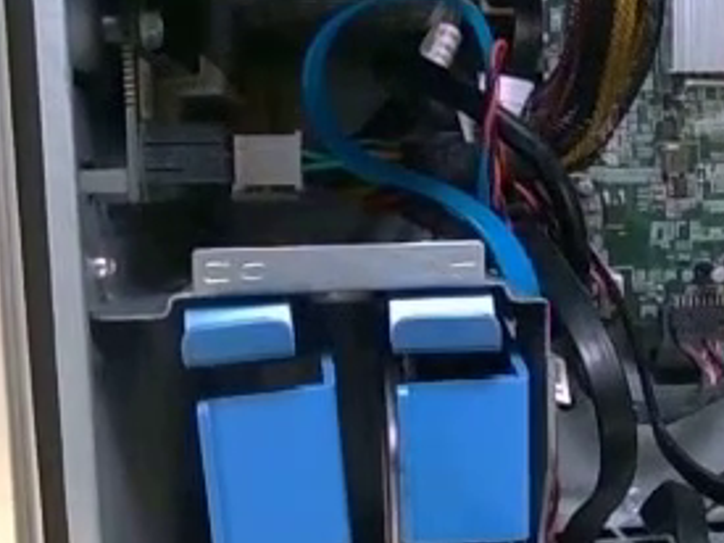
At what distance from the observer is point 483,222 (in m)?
0.204

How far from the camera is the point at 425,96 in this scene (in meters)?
0.236

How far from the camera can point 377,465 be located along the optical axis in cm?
16.7

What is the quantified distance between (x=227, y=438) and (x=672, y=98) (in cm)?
18.7

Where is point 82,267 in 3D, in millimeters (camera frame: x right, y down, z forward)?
(-38, 0, 146)

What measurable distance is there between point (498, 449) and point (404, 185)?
0.232 feet

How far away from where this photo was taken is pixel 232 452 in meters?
0.158

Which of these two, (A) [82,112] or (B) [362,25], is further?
(B) [362,25]

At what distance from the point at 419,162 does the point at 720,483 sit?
133 mm

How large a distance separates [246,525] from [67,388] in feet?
0.115

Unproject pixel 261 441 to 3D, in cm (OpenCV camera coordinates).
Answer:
(-1.5, 2.6, 15.8)

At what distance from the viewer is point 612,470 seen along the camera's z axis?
0.194m

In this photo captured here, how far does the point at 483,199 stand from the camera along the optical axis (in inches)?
8.23

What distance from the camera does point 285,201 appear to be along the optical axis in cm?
21.5

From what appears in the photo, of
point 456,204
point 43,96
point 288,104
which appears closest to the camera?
point 43,96

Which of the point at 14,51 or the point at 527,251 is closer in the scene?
the point at 14,51

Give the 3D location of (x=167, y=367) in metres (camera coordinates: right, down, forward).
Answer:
(-0.031, 0.016, 0.170)

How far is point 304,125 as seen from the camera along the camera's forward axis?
0.731 feet

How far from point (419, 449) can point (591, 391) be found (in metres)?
0.050

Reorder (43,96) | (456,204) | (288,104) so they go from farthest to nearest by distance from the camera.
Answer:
(288,104) → (456,204) → (43,96)

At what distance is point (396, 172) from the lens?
0.215m

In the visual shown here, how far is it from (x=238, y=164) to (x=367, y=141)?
0.138 ft

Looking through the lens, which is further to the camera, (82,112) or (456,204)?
(456,204)
